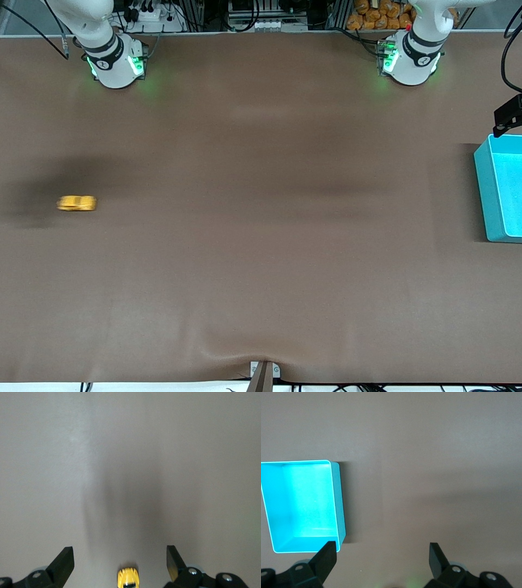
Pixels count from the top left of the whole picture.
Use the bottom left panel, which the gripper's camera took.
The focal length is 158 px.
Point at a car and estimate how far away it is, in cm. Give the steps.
Pixel: (127, 578)
Endpoints: (117, 577), (138, 577)
Span in the image = 138 - 117 = 21 px
Real span: about 4.5 cm
Distance from the camera = focal length * real span / span in the image = 158 * 4.5 / 21 = 33.9 cm
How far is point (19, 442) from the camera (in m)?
0.27
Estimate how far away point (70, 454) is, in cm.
29.0
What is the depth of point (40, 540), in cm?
30.4
